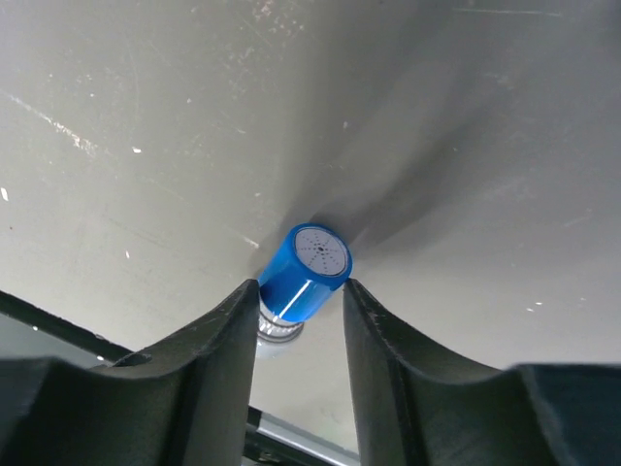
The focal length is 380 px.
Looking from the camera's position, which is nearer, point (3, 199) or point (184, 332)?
point (184, 332)

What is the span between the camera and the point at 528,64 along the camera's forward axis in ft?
0.308

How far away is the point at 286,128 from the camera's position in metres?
0.122

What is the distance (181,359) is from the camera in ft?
0.238

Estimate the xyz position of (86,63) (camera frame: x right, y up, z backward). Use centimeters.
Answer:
(-7.2, 5.5, -12.1)

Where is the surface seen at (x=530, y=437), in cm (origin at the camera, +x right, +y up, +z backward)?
(1.9, -1.7, -3.2)

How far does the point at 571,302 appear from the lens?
0.489ft

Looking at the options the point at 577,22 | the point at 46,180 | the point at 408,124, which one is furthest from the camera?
the point at 46,180

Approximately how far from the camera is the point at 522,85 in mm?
98

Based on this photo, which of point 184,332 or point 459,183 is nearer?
point 184,332

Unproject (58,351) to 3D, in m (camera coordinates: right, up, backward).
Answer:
(-0.211, -0.097, -0.315)

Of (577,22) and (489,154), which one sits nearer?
(577,22)

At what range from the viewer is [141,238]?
0.596 feet

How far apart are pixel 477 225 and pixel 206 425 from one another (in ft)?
0.353

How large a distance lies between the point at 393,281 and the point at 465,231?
40 mm

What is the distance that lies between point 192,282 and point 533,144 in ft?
0.538

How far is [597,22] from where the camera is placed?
85mm

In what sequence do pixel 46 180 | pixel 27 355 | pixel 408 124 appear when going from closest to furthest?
pixel 408 124
pixel 46 180
pixel 27 355

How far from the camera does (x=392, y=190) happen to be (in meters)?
0.130

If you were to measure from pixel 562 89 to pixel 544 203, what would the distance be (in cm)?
3.8

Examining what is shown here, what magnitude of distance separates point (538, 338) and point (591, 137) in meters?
0.102

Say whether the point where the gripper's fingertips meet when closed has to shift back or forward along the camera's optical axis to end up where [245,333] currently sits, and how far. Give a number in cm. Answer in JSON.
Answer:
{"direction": "back", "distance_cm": 3.8}

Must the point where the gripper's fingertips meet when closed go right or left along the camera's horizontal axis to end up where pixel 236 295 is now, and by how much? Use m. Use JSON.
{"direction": "left", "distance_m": 0.019}

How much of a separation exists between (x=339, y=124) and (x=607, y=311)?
13.0 centimetres

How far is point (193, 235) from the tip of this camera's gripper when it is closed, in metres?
0.058

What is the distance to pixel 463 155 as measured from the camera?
11.5 cm

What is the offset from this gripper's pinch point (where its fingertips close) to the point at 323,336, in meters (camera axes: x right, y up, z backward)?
(0.011, -0.035, -0.061)
